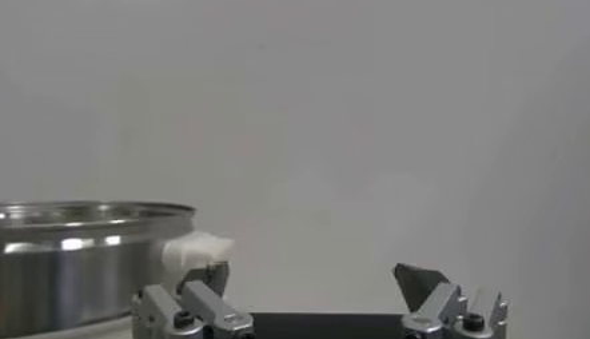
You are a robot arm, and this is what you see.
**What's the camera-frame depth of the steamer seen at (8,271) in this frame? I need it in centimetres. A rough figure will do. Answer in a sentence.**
From the lens, the steamer seen at (8,271) is about 26 cm away.

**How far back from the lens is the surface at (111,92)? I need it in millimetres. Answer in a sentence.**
From the viewpoint of this photo, the surface at (111,92) is 627 mm away.

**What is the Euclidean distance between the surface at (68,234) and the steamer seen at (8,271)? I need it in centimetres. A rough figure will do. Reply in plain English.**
Straight-line distance, the surface at (68,234) to the steamer seen at (8,271): 4 cm.

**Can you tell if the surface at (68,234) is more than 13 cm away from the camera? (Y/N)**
Y

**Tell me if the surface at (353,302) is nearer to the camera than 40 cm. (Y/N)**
N

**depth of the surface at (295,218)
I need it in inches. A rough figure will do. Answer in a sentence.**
The surface at (295,218) has a depth from the camera of 25 in.

